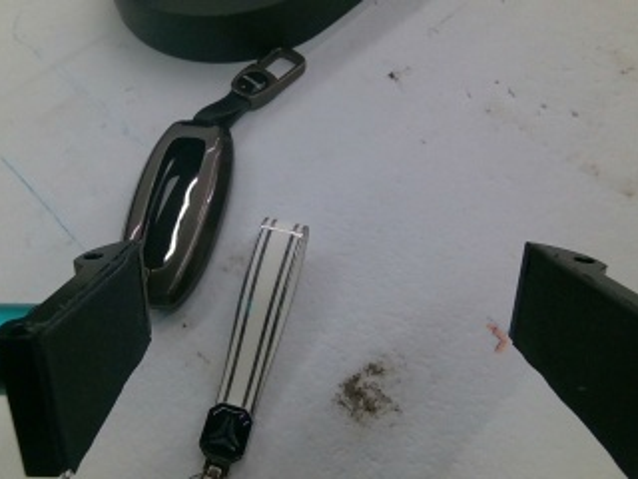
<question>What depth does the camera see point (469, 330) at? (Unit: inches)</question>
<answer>I'd estimate 6.8 inches.</answer>
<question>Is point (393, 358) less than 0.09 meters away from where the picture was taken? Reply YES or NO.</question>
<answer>NO.</answer>
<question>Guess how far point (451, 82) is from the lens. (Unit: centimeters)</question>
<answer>It's roughly 22.5 centimeters from the lens.</answer>
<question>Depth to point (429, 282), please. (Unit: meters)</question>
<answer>0.181 meters or so.</answer>
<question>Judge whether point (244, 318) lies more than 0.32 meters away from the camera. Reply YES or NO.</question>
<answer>NO.</answer>
